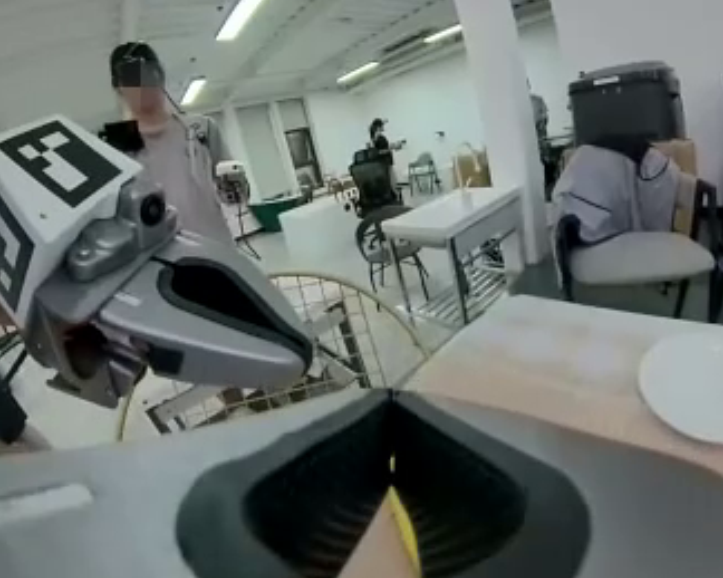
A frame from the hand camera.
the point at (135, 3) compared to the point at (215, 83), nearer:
the point at (135, 3)
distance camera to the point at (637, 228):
1.1 m
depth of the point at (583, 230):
1.0 m
